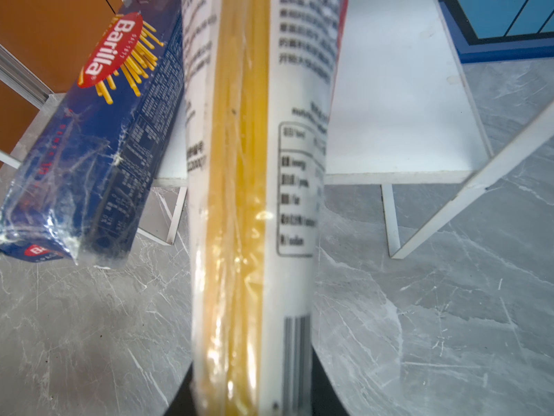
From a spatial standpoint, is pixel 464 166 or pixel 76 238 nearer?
pixel 76 238

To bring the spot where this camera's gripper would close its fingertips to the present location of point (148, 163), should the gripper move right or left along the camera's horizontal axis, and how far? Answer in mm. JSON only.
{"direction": "left", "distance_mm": 76}

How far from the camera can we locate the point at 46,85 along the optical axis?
21.12 inches

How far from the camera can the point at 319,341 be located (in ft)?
0.815

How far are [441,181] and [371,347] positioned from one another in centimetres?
17.7

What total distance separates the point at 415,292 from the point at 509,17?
1.218ft

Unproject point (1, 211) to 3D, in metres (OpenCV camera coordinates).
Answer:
(-0.145, 0.002, 0.112)

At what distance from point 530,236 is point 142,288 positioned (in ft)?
1.457

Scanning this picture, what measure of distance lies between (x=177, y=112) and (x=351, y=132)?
12.9cm

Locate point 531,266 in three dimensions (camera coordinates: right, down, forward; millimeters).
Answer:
(248, 53, 250)

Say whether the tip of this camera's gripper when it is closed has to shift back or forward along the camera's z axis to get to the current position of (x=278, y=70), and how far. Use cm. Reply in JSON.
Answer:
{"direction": "back", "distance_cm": 3.7}

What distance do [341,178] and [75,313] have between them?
37.8cm

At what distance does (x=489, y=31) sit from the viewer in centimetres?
34.7

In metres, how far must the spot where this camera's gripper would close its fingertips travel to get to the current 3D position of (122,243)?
0.092

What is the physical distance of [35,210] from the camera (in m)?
0.106

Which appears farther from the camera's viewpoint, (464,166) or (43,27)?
(43,27)

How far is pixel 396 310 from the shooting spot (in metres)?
0.250

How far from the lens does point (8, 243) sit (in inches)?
4.50

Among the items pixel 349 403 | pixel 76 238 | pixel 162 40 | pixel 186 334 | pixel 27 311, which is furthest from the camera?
pixel 27 311

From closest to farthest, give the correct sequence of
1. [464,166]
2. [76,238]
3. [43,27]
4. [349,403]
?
[76,238] < [464,166] < [349,403] < [43,27]

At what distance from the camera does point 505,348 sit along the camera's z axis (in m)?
0.227

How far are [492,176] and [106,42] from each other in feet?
0.819

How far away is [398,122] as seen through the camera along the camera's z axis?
0.143 m

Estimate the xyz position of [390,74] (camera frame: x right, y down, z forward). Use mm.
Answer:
(75, -83, 158)

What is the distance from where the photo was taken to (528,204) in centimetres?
27.2

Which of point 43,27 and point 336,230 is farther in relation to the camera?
point 43,27

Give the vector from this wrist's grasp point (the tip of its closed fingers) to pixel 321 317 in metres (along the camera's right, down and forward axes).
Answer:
(0.054, 0.061, 0.161)
